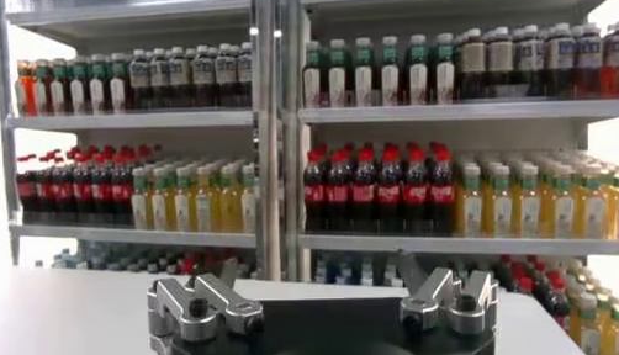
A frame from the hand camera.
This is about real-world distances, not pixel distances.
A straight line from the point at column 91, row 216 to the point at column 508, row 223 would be 1.25m long.
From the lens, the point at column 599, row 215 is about 1.03m away.
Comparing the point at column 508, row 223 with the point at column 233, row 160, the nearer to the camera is the point at column 508, row 223.
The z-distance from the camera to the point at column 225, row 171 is 1.21m.
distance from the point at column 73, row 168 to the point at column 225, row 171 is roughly 0.52m
